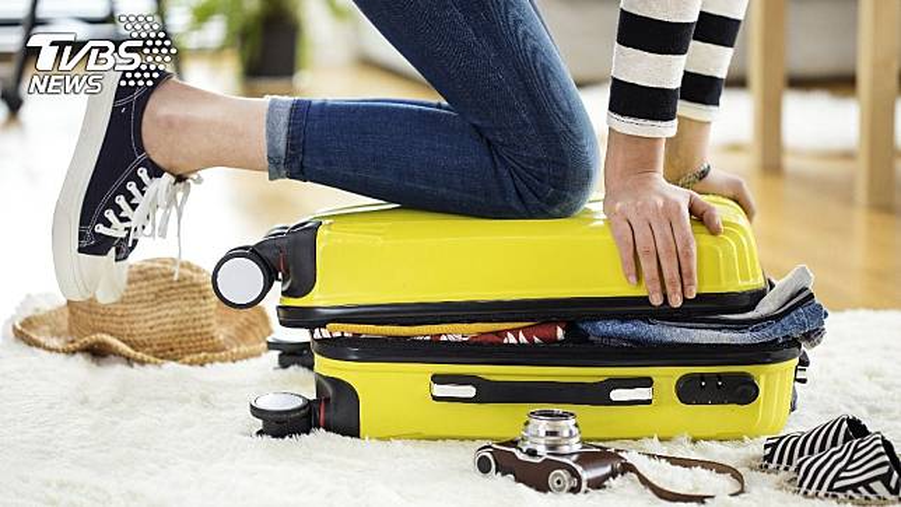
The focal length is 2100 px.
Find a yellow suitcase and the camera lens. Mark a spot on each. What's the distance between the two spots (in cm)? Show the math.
Yellow suitcase: pixel (507, 290), depth ≈ 191.6 cm
Camera lens: pixel (550, 432), depth ≈ 181.8 cm
Difference across the image ≈ 12.5 cm
Depth difference = 191.6 − 181.8 = 9.8 cm
Straight-line distance = √(difference across the image² + depth difference²) = √(12.5² + 9.8²) = 15.9 cm
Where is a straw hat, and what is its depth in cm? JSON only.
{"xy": [153, 321], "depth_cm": 224.5}
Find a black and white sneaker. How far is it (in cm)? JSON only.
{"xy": [109, 193], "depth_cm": 208.6}
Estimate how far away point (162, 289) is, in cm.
226.5
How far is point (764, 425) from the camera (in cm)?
193.3
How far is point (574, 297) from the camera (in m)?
1.912
